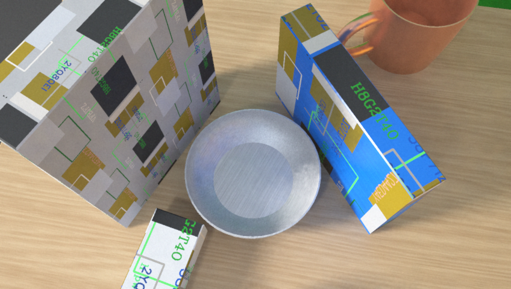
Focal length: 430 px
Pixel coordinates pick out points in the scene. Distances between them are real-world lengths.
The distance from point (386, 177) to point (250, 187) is 12.3 centimeters.
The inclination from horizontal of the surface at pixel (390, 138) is 0 degrees.
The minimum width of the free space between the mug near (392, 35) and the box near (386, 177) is 2.6 centimeters.
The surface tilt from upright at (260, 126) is 47 degrees.
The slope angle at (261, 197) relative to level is 0 degrees.
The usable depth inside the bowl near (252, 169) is 2.4 centimeters.
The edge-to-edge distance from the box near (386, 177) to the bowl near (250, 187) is 0.4 centimeters.
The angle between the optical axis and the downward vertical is 23 degrees.
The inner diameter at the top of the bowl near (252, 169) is 10.2 centimeters.
